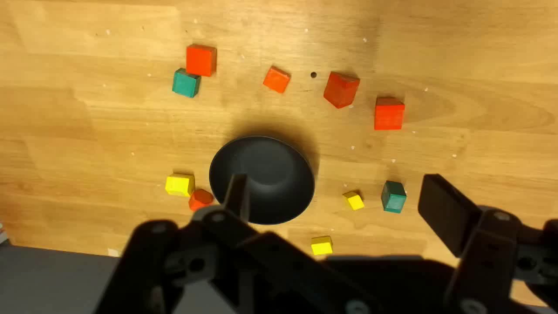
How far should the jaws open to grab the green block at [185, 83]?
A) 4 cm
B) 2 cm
A
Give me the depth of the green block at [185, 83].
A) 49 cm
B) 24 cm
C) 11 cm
A
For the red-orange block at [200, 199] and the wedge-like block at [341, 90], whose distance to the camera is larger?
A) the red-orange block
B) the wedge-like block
A
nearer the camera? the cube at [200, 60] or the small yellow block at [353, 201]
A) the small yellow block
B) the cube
B
